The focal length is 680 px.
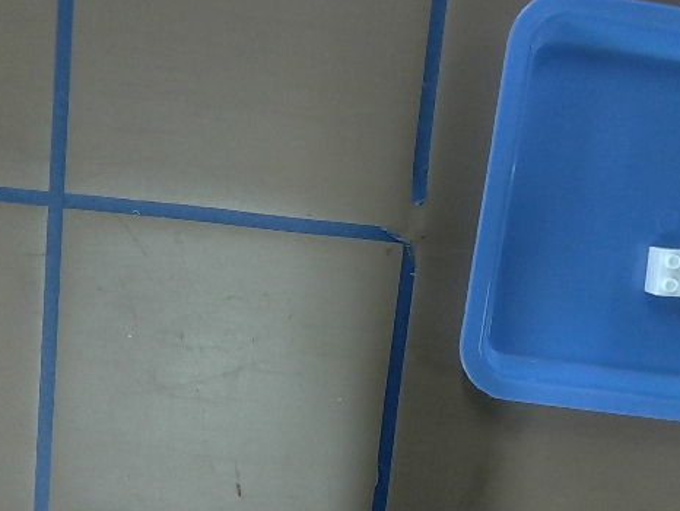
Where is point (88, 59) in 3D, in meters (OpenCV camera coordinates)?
(-0.165, -0.129, 0.461)

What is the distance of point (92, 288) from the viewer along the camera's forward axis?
1.566 ft

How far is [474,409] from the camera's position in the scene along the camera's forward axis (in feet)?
1.58

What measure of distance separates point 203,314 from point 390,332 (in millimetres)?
132

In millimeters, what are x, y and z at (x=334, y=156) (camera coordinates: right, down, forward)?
(-3, -67, 466)

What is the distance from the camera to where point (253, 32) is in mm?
458

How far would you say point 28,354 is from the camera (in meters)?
0.48

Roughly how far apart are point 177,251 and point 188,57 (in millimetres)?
130

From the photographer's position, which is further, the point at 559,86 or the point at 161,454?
the point at 161,454

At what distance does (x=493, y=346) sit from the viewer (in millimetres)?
476

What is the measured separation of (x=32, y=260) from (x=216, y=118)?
15.9 centimetres

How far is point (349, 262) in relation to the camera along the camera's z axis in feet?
1.55

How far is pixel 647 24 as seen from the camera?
0.42 m

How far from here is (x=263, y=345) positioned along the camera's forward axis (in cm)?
48.0

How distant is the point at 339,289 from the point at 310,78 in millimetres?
145

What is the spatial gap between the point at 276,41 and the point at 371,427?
275 mm

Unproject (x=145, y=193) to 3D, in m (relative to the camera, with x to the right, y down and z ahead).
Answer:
(-0.132, -0.042, 0.470)

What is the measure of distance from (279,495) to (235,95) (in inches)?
11.22

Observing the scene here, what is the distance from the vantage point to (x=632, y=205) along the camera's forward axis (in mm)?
464
